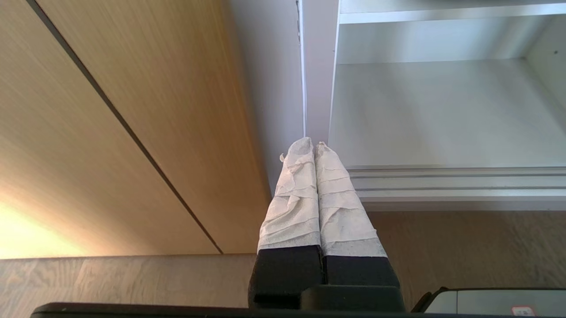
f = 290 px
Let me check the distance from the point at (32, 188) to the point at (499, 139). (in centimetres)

About 108.3 cm, straight-line.

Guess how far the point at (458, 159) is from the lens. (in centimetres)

80.7 cm, roughly.

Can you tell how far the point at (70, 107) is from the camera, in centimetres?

Somewhere near 29.5 cm.

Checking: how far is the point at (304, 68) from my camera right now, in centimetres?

Its depth is about 41.8 cm.

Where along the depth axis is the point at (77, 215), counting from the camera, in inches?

Estimated at 18.6 in.

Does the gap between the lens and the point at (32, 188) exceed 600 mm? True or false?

false

